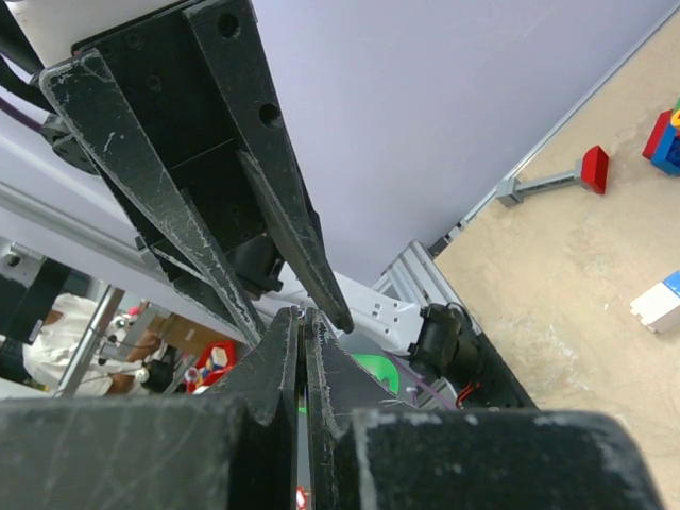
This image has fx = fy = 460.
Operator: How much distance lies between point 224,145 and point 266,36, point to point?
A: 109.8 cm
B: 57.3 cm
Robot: B
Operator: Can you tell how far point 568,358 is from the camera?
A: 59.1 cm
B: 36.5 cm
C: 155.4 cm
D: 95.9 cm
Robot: A
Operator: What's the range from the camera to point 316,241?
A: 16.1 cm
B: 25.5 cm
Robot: A
